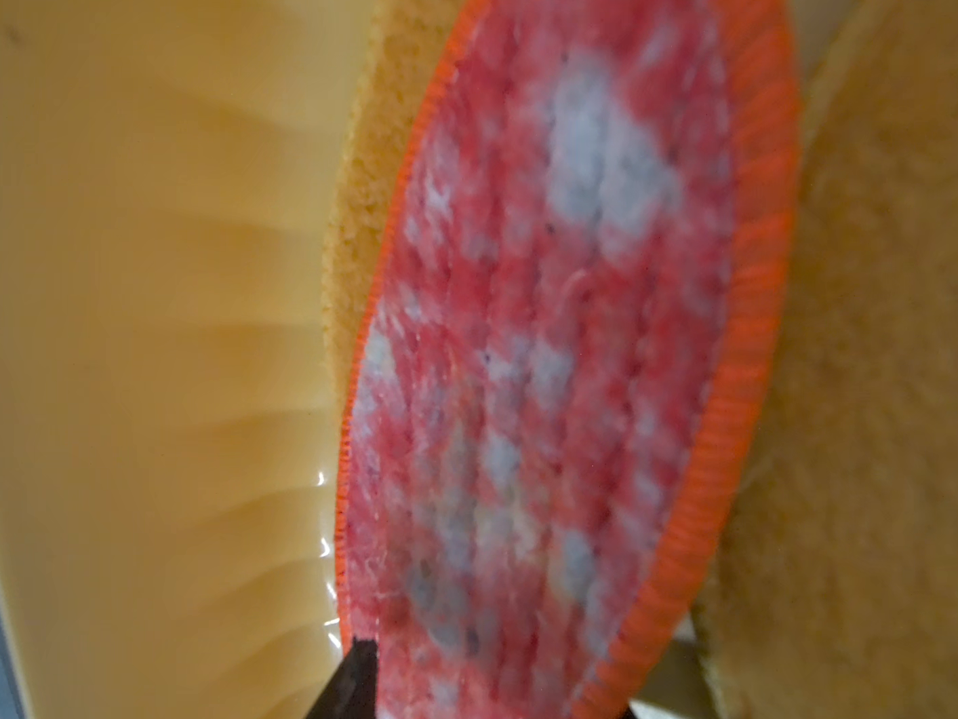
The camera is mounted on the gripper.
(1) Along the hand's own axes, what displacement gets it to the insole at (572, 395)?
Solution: The move is 1.5 cm right, 5.8 cm up and 0.2 cm back.
